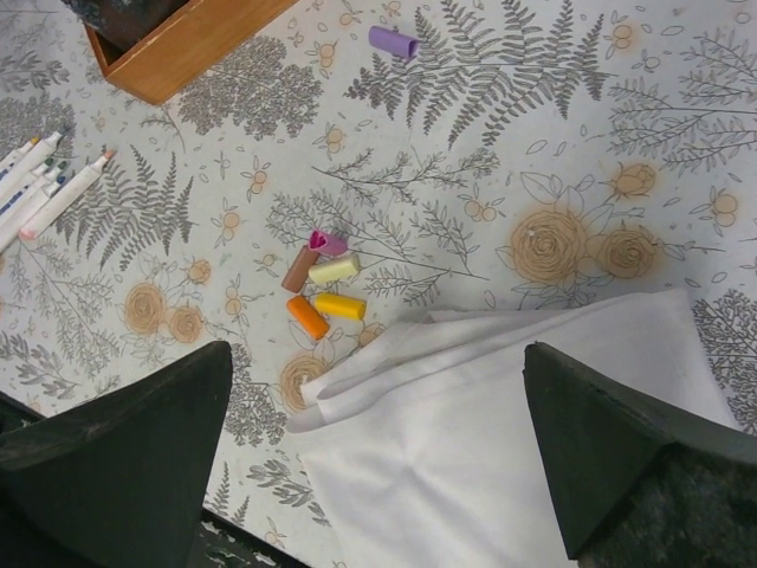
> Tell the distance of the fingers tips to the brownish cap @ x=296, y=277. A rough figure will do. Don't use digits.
One hundred ninety-one millimetres
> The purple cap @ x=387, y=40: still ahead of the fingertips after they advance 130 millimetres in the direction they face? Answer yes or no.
Yes
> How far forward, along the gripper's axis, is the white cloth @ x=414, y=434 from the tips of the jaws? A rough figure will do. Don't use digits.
Thirty-nine millimetres
